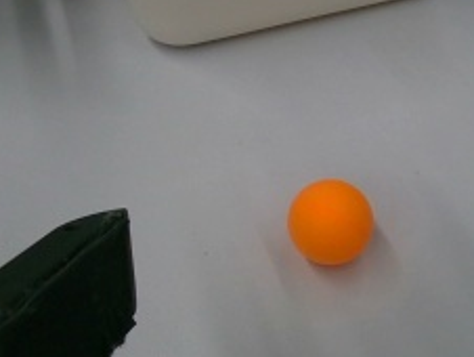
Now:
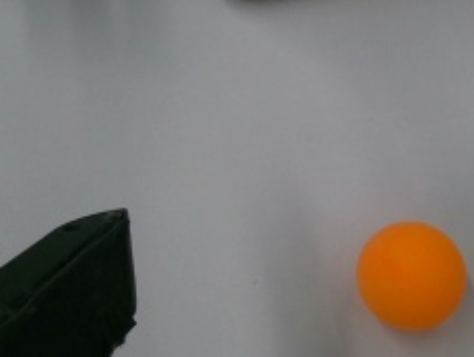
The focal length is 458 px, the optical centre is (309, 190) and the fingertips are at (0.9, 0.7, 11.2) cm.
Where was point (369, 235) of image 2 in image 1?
[296, 194]
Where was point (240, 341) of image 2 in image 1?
[198, 300]
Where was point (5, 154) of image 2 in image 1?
out of view
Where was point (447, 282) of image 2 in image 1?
[358, 215]
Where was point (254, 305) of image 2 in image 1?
[207, 270]
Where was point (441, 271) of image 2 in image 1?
[352, 207]
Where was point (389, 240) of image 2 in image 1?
[310, 192]
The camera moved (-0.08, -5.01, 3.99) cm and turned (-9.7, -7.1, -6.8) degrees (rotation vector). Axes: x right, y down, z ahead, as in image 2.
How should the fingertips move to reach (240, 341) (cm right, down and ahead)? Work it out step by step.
Match in image 1: (198, 300)
Lens distortion: small
With the camera's turn undone = (198, 300) rotated by (9.7, 7.1, 6.8) degrees = (251, 209)
Parallax in y = 209 - 341 = -132 px
Pixels from centre = 209 - 190 = 19 px
Depth = (focal length × move down - pixels from centre × move ahead) / parallax = (458 × (-5.01) - 19 × 3.99) / (-132) = (-2294.58 - 75.81) / (-132) = -2370.39 / (-132) = 18.0 cm
Right of the camera = (x - centre x) × depth / focal length = (240 - 309) × 18.0 / 458 = -2.7 cm
Down from the camera = (y - centre y) × depth / focal length = (341 - 190) × 18.0 / 458 = 5.9 cm
Offset = (right, down, depth) - fingertips = (-2.7, 5.9, 18.0) - (0.9, 0.7, 11.2) = (-3.6, 5.2, 6.8) cm
Between the fingers? no
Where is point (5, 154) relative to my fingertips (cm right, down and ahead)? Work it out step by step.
Match in image 1: out of view, so can't triangulate
Estimated depth ≈ 21.5 cm
Right of the camera = (x - centre x) × depth / focal length = (5 - 309) × 21.5 / 458 = -14.3 cm
Down from the camera = (y - centre y) × depth / focal length = (154 - 190) × 21.5 / 458 = -1.7 cm
Offset = (right, down, depth) - fingertips = (-14.3, -1.7, 21.5) - (0.9, 0.7, 11.2) = (-15.2, -2.4, 10.3) cm
Between the fingers? no
